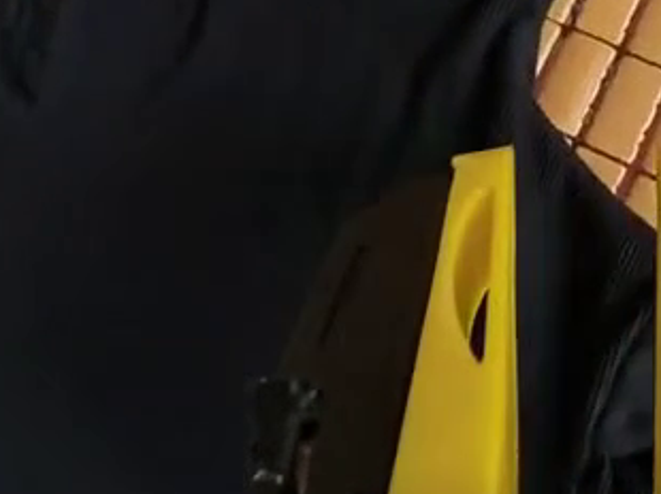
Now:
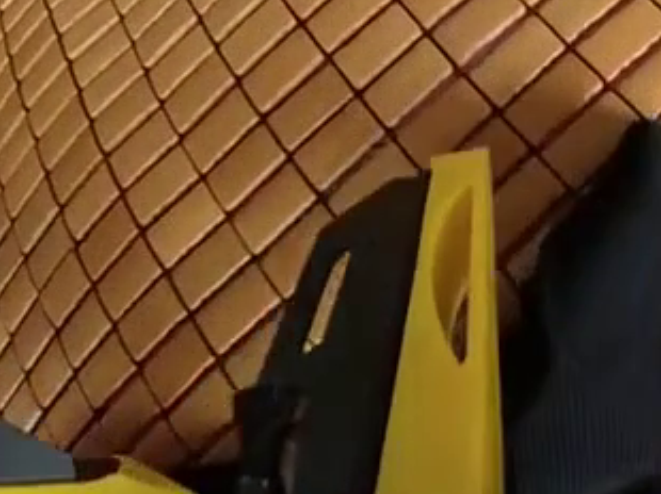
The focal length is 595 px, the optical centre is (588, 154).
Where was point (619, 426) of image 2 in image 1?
[75, 185]
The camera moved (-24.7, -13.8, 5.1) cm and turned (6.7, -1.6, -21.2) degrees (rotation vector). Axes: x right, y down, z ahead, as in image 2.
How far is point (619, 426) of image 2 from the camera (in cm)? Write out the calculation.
Same point in image 1: (75, 185)
Lens distortion: too large to triangulate
Depth by eye ≈ 18.5 cm
